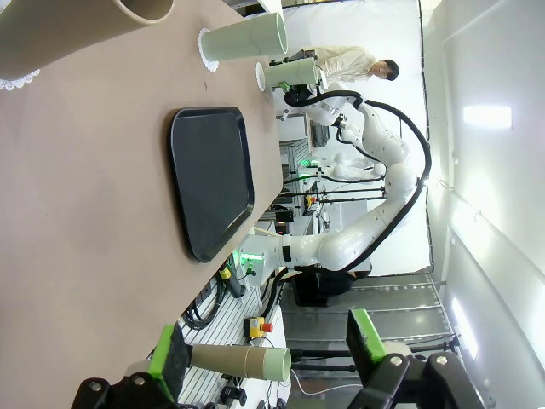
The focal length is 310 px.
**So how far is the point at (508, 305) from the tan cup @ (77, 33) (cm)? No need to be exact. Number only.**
322

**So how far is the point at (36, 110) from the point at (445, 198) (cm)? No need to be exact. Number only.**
434

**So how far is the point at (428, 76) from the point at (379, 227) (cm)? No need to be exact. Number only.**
319

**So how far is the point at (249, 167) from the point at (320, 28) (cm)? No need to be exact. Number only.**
305

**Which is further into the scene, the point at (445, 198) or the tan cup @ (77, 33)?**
point at (445, 198)

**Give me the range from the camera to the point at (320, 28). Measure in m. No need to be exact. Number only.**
3.05

